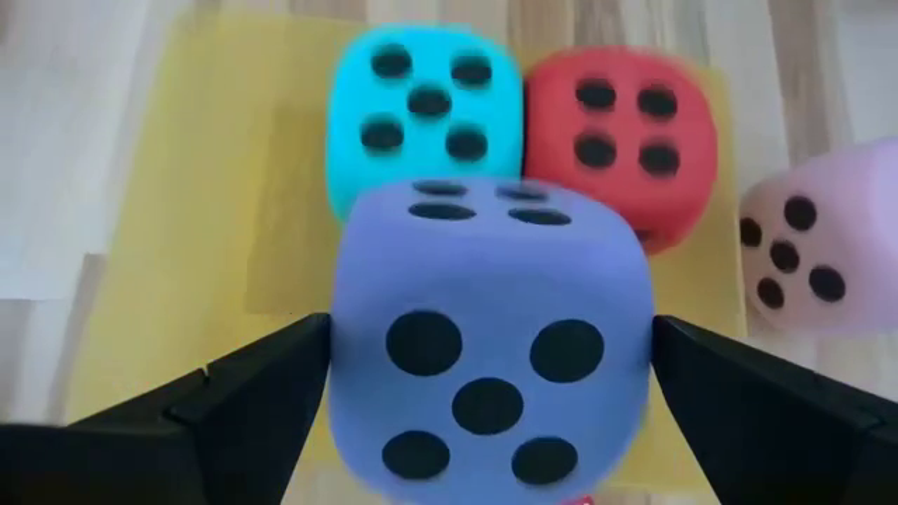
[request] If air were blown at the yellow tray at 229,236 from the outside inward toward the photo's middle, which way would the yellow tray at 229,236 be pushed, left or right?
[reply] right
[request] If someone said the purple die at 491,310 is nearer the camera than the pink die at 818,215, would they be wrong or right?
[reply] right
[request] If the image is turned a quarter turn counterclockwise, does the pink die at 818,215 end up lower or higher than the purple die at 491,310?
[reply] higher
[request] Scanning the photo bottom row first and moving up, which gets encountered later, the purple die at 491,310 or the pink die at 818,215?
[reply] the pink die
